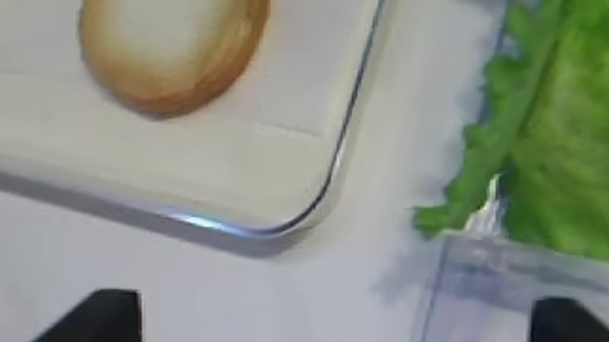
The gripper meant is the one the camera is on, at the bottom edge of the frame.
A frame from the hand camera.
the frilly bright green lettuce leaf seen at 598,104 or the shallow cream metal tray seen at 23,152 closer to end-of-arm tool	frilly bright green lettuce leaf
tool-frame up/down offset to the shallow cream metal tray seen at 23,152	down by 9.3 cm
